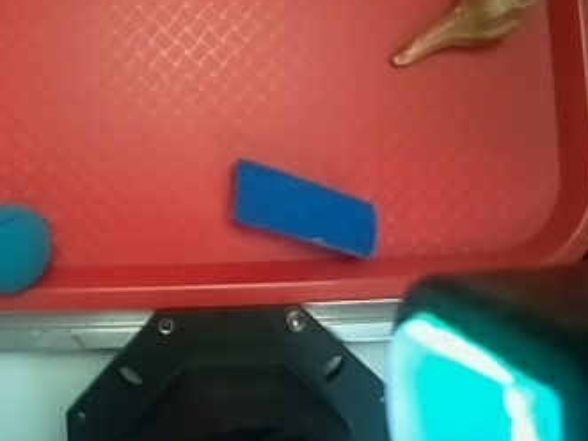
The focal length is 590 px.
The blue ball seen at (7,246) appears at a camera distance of 10 inches.
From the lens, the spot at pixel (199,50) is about 12 inches away.
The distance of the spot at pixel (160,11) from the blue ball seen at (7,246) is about 6 inches.
